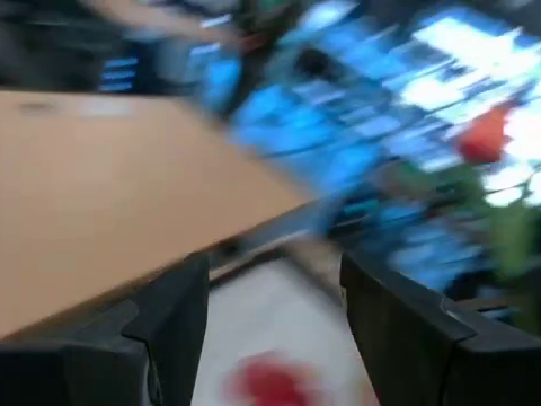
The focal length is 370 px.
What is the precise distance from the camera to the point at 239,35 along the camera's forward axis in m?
3.411

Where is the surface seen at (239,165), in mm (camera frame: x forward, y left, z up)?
(1253, 109, 129)

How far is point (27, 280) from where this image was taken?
0.533 m

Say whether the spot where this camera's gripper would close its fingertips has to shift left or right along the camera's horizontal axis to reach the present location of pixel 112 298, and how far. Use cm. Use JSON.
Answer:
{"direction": "left", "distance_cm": 27.6}

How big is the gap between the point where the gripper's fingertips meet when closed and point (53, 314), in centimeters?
53.6

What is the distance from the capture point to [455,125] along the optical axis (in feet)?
9.807

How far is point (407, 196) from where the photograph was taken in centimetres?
297.8

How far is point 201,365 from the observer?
2.032 ft

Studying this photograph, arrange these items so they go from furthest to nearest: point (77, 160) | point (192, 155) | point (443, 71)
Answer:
point (443, 71) → point (192, 155) → point (77, 160)

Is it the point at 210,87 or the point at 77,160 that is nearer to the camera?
the point at 77,160

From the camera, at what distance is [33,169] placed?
73.8cm

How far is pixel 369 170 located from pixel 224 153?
2234 mm

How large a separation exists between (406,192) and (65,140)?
2.637 m

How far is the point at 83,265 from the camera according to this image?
0.606m

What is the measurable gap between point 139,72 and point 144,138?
208.5 centimetres

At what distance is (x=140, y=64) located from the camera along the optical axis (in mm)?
2844

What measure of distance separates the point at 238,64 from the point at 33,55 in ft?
5.684

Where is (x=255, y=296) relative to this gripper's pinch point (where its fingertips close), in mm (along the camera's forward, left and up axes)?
(723, 37, -193)

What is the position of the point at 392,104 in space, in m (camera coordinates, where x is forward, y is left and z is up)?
(3.177, -1.026, 0.833)

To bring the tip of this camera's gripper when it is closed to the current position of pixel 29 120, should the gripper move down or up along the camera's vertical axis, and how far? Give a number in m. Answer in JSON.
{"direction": "up", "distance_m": 0.232}

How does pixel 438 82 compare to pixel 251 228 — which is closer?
pixel 251 228

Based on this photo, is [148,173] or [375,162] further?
[375,162]

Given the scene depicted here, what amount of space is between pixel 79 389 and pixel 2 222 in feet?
2.336

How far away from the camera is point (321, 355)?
2.504 feet

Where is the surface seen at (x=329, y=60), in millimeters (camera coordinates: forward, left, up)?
(3315, -521, 1273)

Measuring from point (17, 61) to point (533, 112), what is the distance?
364.4cm

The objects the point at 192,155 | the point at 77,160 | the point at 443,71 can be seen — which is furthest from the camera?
the point at 443,71
